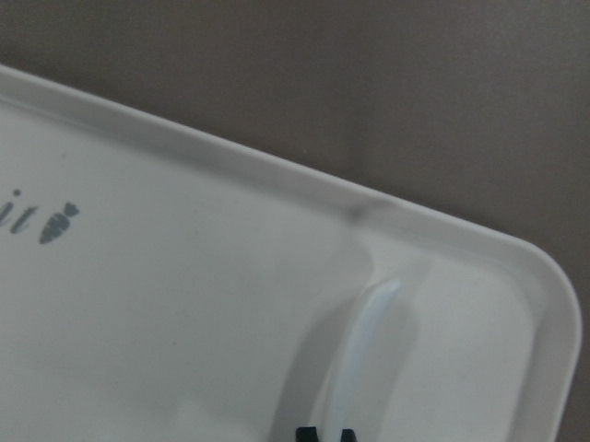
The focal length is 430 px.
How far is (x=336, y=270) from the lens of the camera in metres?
0.17

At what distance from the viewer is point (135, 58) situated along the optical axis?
0.528 feet

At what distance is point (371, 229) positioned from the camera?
0.17 metres

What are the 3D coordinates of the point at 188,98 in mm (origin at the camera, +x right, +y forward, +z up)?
(-40, 162, 48)

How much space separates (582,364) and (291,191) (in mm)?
138

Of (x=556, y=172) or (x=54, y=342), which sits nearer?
(x=54, y=342)

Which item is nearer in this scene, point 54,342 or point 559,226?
point 54,342

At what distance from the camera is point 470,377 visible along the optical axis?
0.17 meters

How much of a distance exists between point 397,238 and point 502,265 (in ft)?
0.15

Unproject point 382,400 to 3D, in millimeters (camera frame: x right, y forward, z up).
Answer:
(34, 166, -69)

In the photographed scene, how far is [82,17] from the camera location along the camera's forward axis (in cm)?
16.0

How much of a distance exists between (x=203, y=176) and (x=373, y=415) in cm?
11.3

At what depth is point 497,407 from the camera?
171mm

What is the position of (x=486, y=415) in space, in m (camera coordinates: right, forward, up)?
(0.076, 0.170, -0.076)

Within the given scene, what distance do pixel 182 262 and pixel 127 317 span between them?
0.093 feet

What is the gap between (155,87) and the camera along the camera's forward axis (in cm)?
16.1

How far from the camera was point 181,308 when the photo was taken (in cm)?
16.0

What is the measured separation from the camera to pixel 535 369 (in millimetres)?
173

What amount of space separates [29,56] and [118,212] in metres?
0.07

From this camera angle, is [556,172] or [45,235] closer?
[45,235]

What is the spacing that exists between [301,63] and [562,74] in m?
0.11
